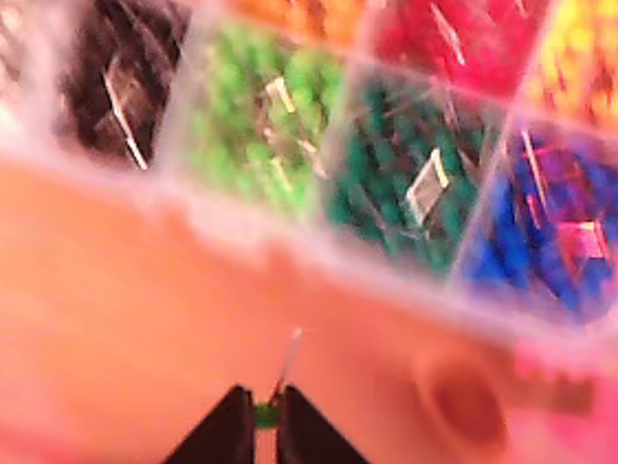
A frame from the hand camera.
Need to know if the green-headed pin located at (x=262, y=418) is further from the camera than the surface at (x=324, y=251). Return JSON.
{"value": false}
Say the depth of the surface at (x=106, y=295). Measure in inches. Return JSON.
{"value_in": 7.3}
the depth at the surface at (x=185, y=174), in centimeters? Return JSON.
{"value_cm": 16.2}
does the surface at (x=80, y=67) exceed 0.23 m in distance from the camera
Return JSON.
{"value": false}
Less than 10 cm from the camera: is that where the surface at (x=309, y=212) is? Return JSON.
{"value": false}
